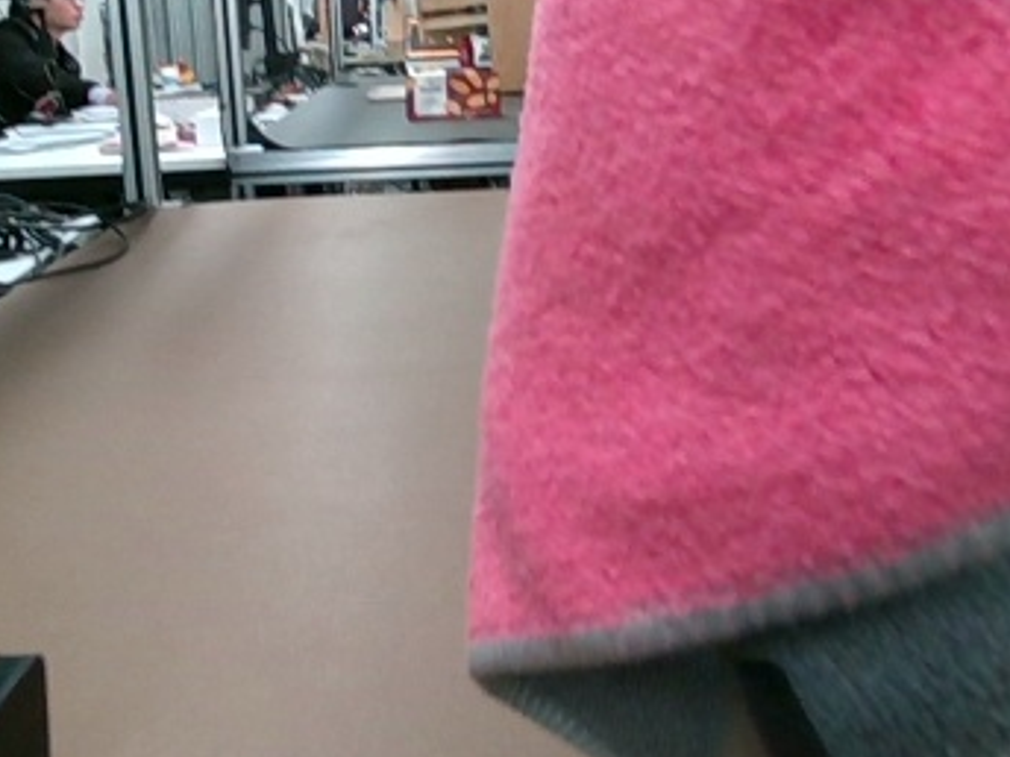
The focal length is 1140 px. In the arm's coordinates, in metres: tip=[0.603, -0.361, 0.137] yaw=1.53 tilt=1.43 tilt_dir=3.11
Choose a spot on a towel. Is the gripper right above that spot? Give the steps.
Towel: pixel (835, 151)
Spot straight below the gripper: below the picture
Offset right in the picture ≈ 0.061 m
Offset up in the picture ≈ -0.008 m (measured in the arm's xy plane; from this camera angle, the point appears above the landing spot)
Picture right, in the arm's axes = (cos(yaw), sin(yaw)) = (cos(1.53), sin(1.53)) = (0.041, 0.999)
Picture up, in the arm's axes = (-sin(yaw), cos(yaw)) = (-0.999, 0.041)
Move = offset right · picture right + offset up · picture up = 0.061 · (0.041, 0.999) + (-0.008) · (-0.999, 0.041) = (0.010, 0.061) m
New position = tip + move = (0.603, -0.361) + (0.010, 0.061) = (0.613, -0.300) m
Distance to move = √(0.010² + 0.061²) = 0.062 m
Lined up (within 0.02 m)? 0.062 ≥ 0.02, so no
